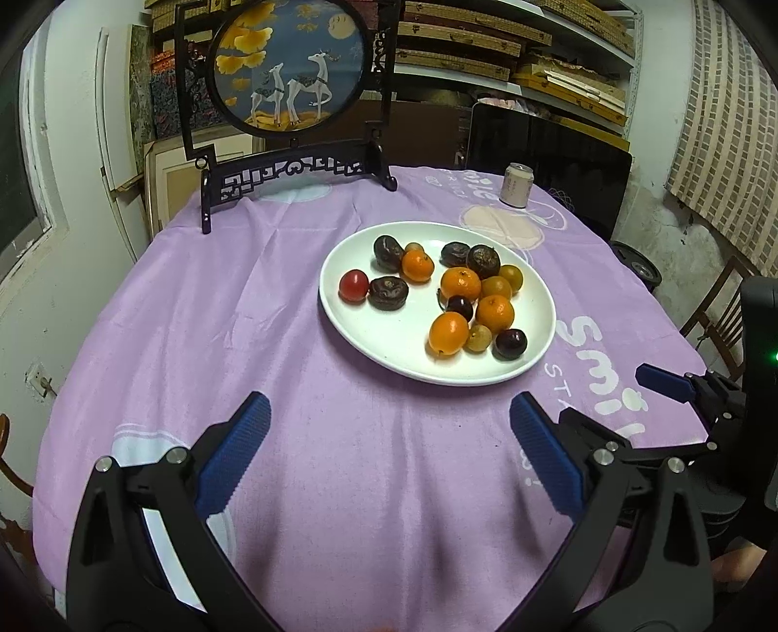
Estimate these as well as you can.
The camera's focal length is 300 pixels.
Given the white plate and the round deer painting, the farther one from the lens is the round deer painting.
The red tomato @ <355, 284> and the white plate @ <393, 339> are 6.6 centimetres apart.
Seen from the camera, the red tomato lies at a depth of 29.5 centimetres.
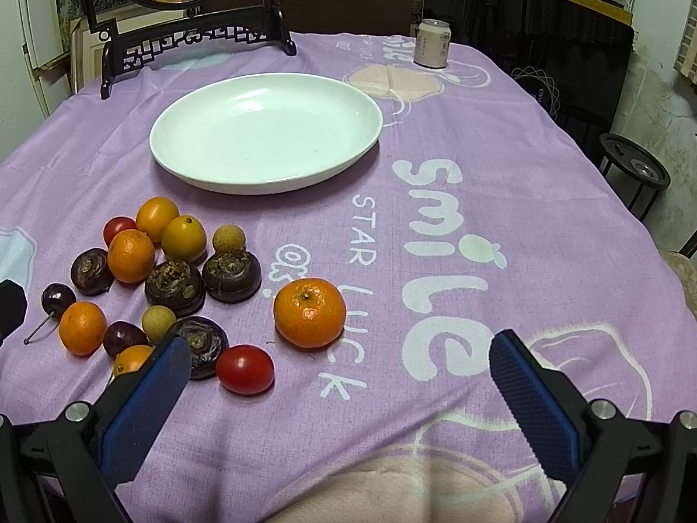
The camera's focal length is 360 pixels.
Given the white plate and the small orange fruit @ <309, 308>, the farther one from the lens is the white plate.
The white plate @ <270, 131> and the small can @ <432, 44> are 38.9 centimetres apart.
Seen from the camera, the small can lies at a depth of 58.6 centimetres.
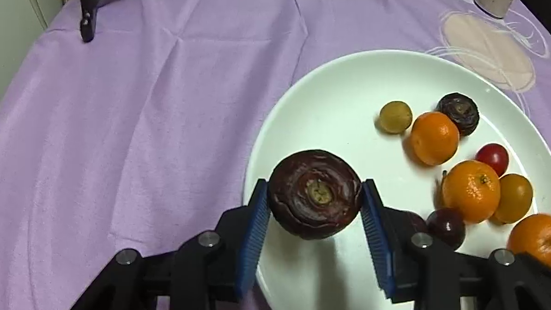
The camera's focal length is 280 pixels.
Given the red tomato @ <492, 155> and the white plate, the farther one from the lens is the red tomato.
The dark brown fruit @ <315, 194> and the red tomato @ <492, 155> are 15.2 centimetres apart.
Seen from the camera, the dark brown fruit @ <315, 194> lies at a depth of 11.0 centimetres.
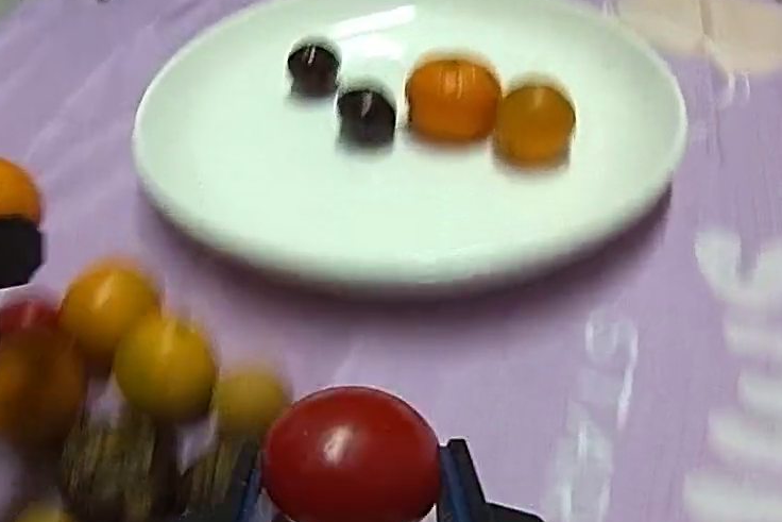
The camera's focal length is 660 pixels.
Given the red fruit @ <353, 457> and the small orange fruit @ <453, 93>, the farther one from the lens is the small orange fruit.
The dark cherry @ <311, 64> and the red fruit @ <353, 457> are 25.9 centimetres apart.
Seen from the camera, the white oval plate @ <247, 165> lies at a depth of 29.9 centimetres.
